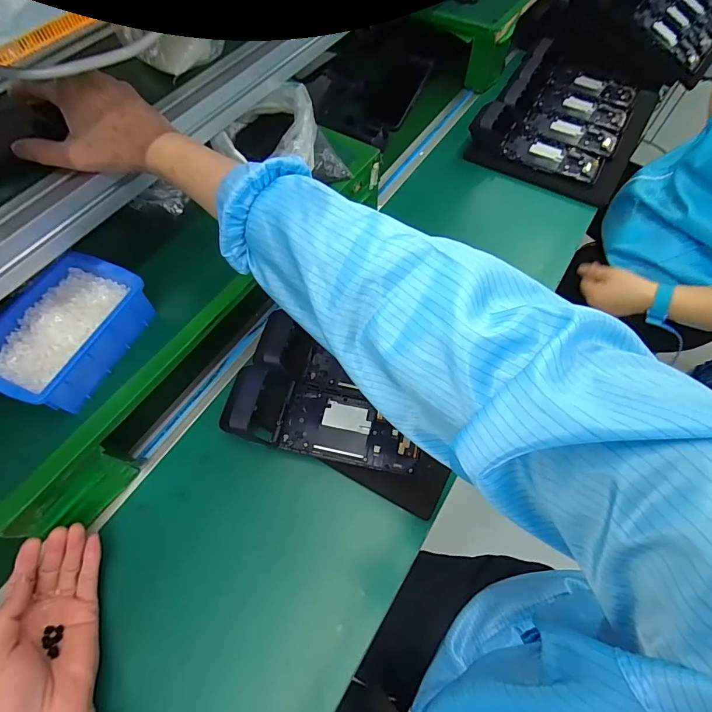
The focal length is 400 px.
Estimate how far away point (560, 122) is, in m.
0.674
